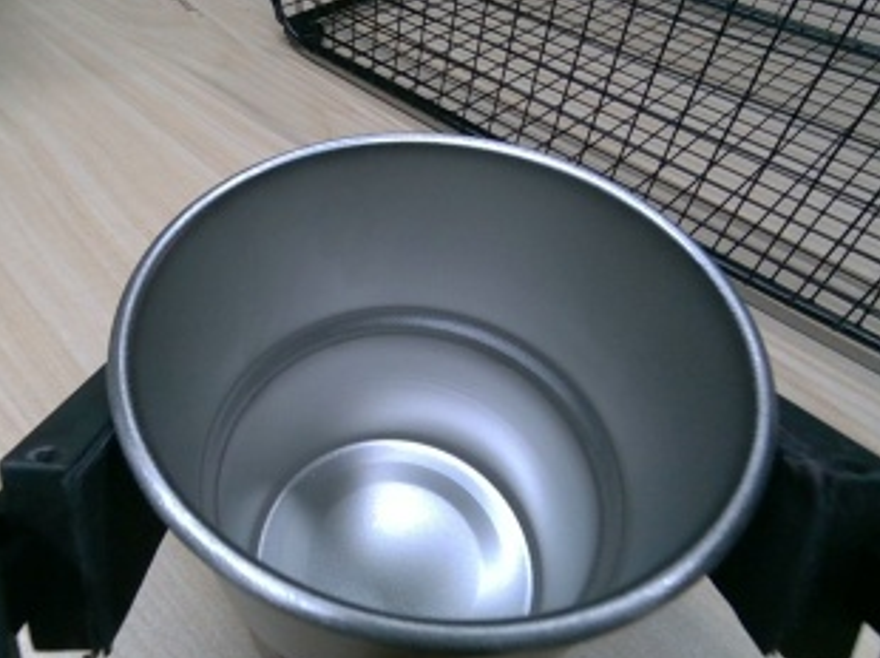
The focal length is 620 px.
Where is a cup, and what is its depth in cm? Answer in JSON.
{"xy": [432, 418], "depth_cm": 12.2}
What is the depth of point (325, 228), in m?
0.09
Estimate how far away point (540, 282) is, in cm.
9.5
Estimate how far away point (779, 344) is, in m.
0.18
